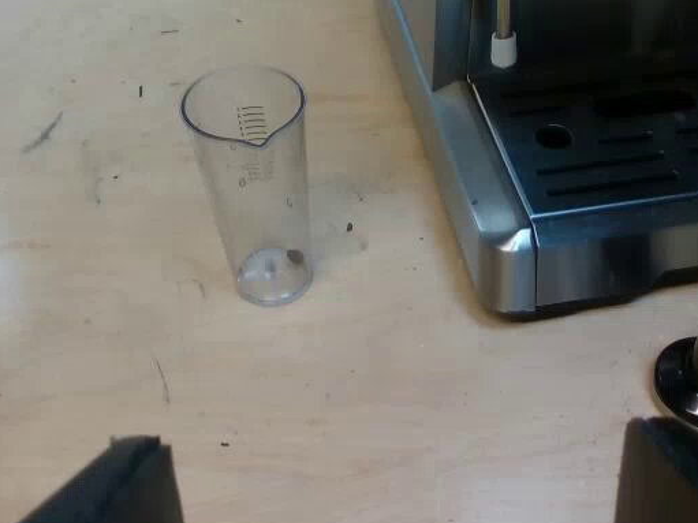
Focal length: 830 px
In this image, the depth of the wooden table seen at column 342, row 418 is roughly 37.9 cm.
From the lens, the surface at column 590, row 0 is about 43.6 cm away.
The distance from the camera to the surface at column 465, row 26 is 43.4 cm.
The segment joining the surface at column 515, row 141 and the wooden table seen at column 342, row 418 has a length of 16.4 cm.
The photo places the surface at column 34, row 164 at a depth of 50.6 cm.
The photo places the surface at column 310, row 135 at a depth of 51.6 cm.
The surface at column 211, row 55 sits 57.7 cm from the camera.
The direct distance between the surface at column 211, row 55 and the surface at column 389, row 335 works out to 26.9 cm.
